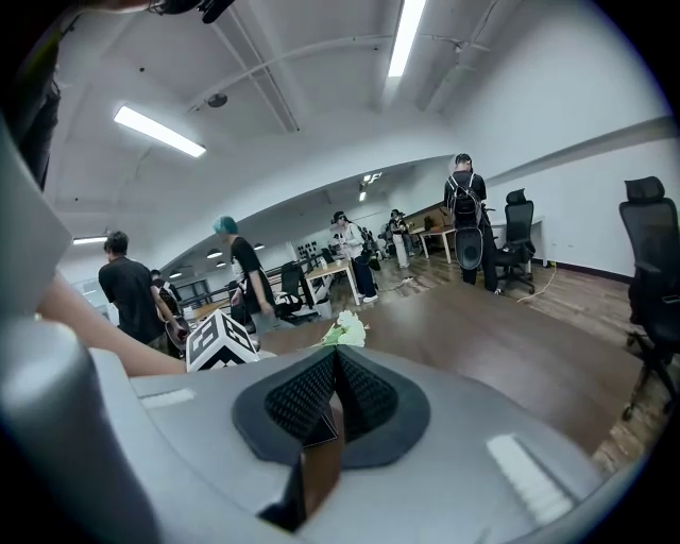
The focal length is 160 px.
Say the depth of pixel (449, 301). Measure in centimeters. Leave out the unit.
60.0
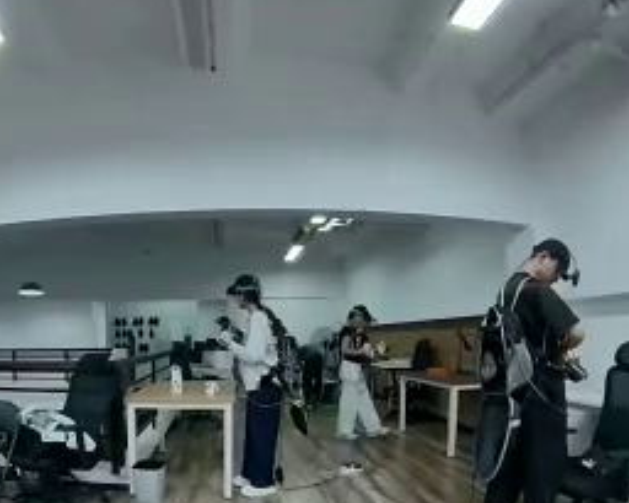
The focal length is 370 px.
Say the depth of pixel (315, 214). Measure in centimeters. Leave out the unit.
312.2
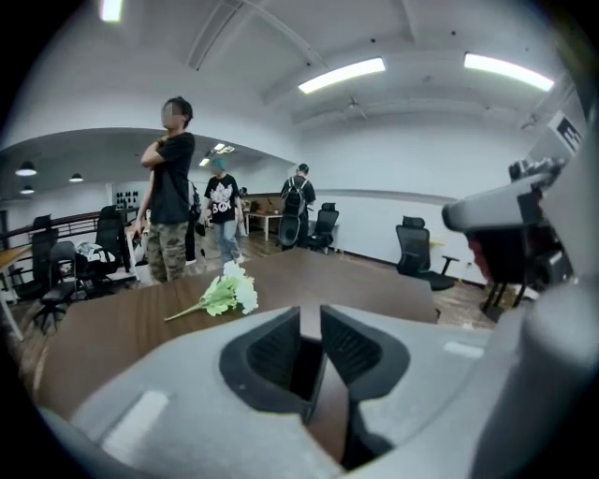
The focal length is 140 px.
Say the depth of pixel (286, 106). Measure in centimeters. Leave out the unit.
258.1
